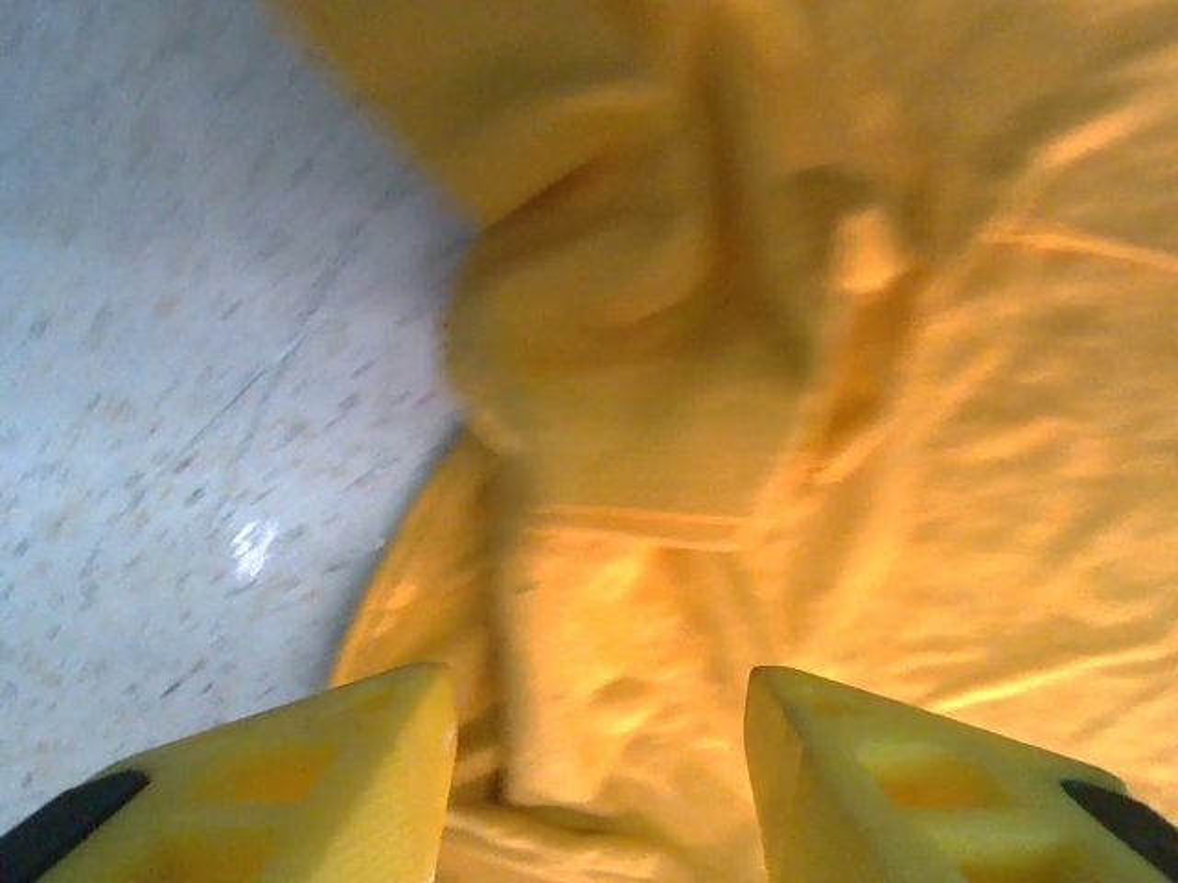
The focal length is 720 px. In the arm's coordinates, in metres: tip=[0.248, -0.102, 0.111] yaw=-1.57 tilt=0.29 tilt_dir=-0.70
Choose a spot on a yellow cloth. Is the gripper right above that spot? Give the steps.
Yellow cloth: pixel (873, 501)
Going straight down, the gripper lands at: (542, 516)
Gap right in the image ≈ 0.095 m
Gap up in the image ≈ -0.010 m (as if seen from straight overhead; perspective puts the point's pixel above the landing spot)
Image right, in the arm's axes = (cos(yaw), sin(yaw)) = (cos(-1.57), sin(-1.57)) = (0.001, -1.000)
Image up, in the arm's axes = (-sin(yaw), cos(yaw)) = (1.000, 0.001)
Move = gap right × image right + gap up × image up = 0.095 × (0.001, -1.000) + (-0.010) × (1.000, 0.001) = (-0.010, -0.095) m
Goal = tip + move = (0.248, -0.102) + (-0.010, -0.095) = (0.238, -0.197) m
Distance to move = √((-0.010)² + (-0.095)²) = 0.096 m
Lined up (within 0.02 m)? 0.096 ≥ 0.02, so no
